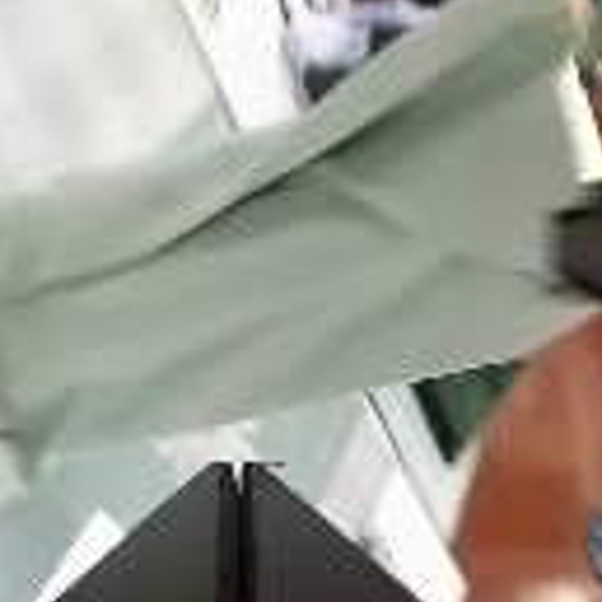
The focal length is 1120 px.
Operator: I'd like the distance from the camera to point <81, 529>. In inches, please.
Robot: Point <81, 529> sits about 23.1 inches away.
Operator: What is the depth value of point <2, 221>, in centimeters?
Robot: Maybe 54.5 centimeters.
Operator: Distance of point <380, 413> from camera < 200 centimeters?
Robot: Yes
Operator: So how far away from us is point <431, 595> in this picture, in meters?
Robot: It's about 0.902 meters away.
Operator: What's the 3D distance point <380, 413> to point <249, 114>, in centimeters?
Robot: It's about 25.8 centimeters.
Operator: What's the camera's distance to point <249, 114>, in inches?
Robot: I'd estimate 32.0 inches.
